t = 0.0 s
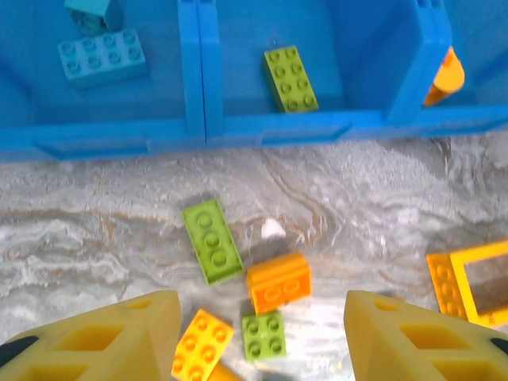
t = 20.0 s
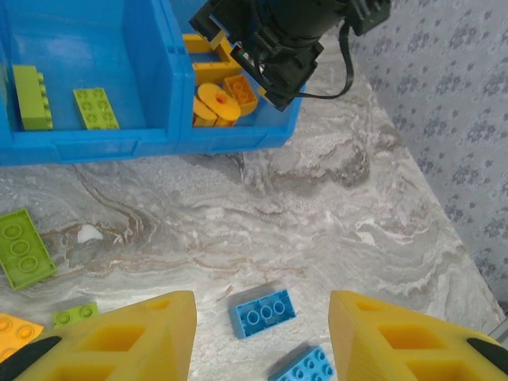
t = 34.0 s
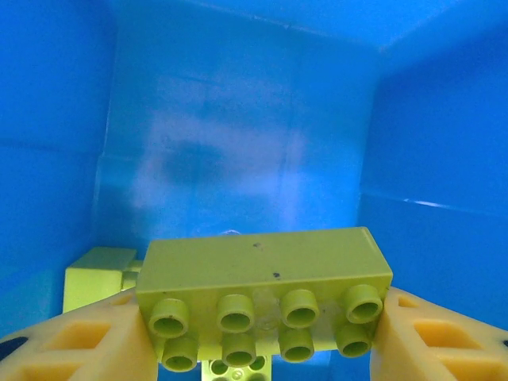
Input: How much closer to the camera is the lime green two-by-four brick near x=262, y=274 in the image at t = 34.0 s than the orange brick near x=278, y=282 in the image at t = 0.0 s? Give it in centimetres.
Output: 15.8 centimetres
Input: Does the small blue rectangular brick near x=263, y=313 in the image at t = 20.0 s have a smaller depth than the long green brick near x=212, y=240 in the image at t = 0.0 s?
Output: no
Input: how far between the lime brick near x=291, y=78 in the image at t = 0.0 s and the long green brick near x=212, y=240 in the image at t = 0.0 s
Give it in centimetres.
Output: roughly 15.8 centimetres
